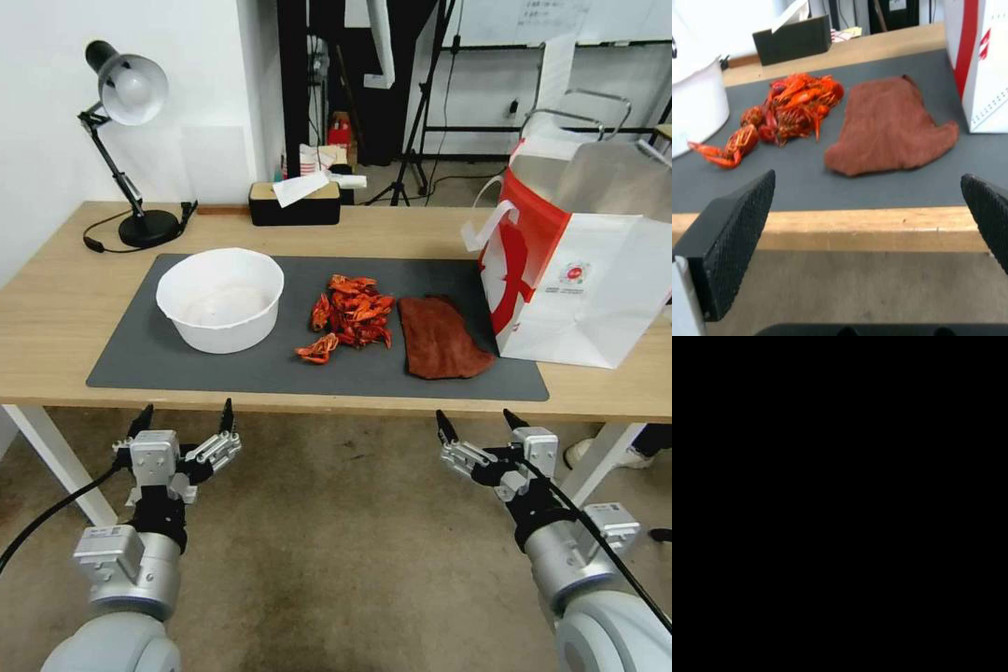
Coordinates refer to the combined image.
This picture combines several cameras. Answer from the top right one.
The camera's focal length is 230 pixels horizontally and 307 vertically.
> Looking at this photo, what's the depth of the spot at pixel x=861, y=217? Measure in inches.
9.0 in
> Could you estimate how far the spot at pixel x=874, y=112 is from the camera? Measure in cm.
31.6 cm
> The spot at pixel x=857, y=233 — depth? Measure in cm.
22.0 cm
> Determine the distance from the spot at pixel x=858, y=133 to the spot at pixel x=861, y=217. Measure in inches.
3.6 in
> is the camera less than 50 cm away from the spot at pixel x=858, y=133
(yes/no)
Yes
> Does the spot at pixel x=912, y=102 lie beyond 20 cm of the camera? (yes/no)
Yes
